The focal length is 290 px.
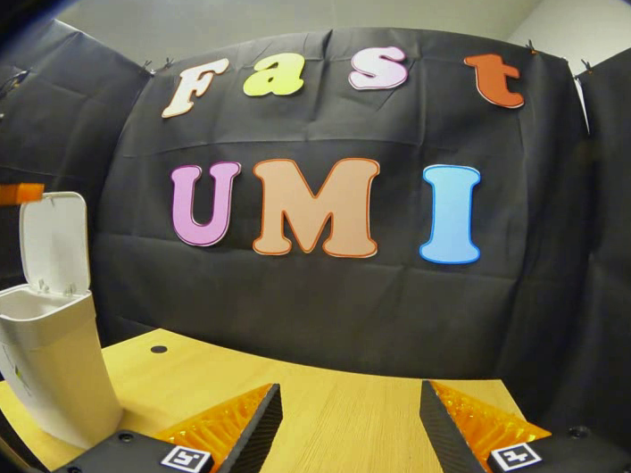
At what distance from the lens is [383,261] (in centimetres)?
74.9

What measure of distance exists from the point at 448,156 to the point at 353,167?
0.265 meters

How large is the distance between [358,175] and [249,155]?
35.6cm

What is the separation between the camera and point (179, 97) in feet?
3.344

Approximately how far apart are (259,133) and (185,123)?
35.9cm

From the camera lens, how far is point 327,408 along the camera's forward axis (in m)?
0.506

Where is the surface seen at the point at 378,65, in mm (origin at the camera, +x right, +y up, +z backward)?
(192, 671, -831)

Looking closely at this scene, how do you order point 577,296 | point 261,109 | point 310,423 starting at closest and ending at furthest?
point 310,423
point 577,296
point 261,109

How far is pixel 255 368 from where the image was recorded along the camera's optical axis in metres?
0.695

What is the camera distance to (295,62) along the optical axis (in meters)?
0.918

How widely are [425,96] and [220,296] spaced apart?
3.103 feet

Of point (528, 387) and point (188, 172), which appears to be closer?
point (528, 387)

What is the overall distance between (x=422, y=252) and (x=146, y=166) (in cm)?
106.1

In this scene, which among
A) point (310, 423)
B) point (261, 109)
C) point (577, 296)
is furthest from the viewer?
point (261, 109)

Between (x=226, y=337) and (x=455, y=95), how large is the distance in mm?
1127

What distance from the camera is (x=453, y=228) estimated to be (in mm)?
708

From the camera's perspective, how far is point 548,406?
56.8 centimetres

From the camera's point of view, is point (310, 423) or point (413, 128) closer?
point (310, 423)

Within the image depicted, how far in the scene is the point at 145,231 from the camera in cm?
97.9

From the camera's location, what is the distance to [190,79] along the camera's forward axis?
102.0 centimetres

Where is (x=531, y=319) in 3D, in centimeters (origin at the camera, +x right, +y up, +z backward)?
(59.7, -23.4, -62.4)

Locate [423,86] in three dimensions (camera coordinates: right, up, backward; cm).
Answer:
(31.8, 55.4, -77.6)
